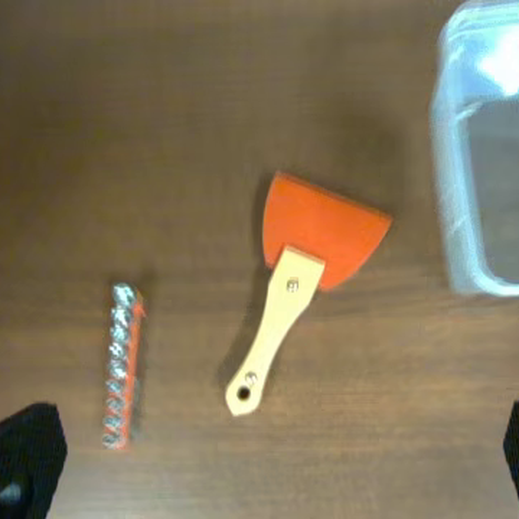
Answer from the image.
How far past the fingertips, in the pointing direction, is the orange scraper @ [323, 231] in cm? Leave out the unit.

26.6

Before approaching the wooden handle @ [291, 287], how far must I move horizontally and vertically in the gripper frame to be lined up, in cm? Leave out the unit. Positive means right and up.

[+0.3, -10.3]

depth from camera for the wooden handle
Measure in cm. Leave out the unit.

35.6

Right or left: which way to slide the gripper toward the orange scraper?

right

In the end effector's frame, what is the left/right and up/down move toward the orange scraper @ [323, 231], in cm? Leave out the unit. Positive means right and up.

[+2.7, -6.7]

